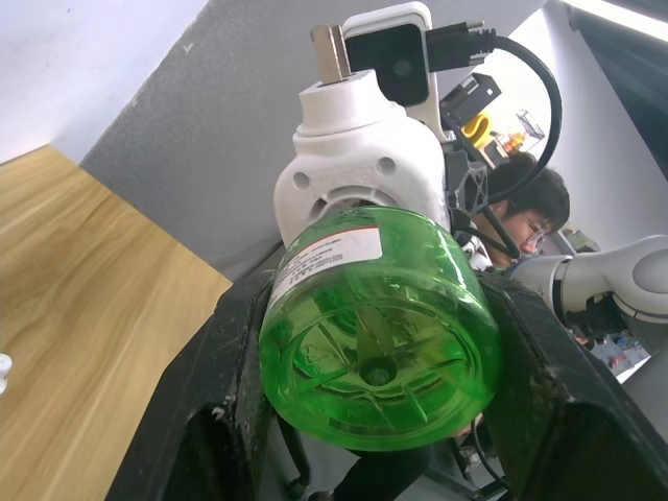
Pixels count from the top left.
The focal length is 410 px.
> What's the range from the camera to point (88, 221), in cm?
About 45.2 cm.
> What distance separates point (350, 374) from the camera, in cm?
About 7.6 cm.
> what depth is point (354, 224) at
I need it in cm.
About 8.2 cm.
